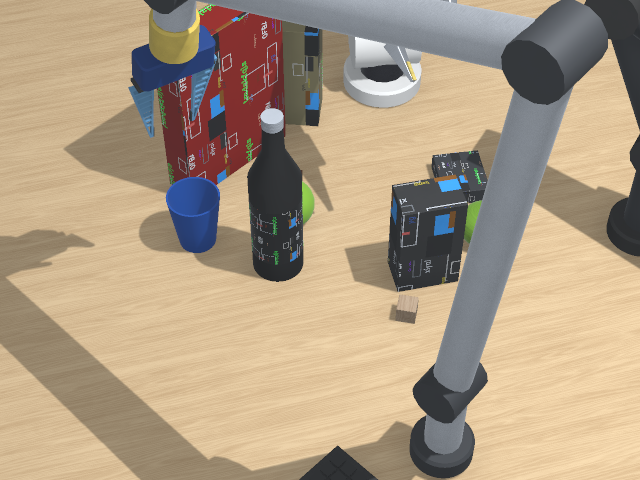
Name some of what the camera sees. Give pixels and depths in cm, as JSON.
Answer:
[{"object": "box", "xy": [426, 232], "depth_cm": 173.1}]

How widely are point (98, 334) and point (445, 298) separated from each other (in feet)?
1.655

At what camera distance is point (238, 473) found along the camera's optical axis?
1.625 metres

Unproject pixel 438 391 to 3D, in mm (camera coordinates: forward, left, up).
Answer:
(1483, -142, -181)

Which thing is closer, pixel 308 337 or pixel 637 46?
pixel 637 46

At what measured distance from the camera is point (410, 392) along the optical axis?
1707mm

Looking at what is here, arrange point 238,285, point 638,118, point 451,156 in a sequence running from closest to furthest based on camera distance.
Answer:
point 638,118
point 238,285
point 451,156

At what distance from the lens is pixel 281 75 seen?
1.927 meters

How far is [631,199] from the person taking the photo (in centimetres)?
182.6

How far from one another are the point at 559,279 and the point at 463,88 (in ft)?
1.414

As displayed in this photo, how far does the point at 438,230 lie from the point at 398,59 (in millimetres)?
252

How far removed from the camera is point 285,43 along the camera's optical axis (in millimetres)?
1919

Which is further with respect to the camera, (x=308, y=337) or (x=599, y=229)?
(x=599, y=229)

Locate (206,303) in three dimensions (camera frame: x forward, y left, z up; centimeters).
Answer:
(180.9, 16.6, -9.3)

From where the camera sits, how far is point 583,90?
6.902 feet

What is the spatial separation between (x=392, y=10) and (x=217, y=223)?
0.762 meters

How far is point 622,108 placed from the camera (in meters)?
2.075

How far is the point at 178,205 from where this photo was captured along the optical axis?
1.858 meters
